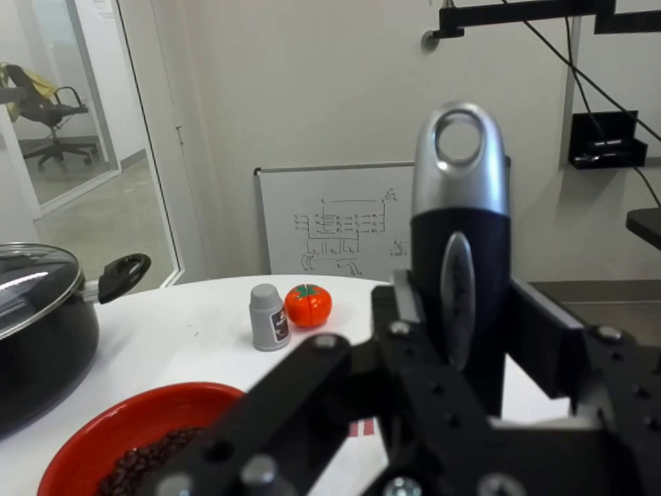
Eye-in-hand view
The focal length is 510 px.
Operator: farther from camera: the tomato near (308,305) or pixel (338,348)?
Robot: tomato near (308,305)
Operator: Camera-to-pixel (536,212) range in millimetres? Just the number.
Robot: 1988
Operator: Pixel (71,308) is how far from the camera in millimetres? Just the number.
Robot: 524
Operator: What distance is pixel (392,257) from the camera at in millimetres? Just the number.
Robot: 2127
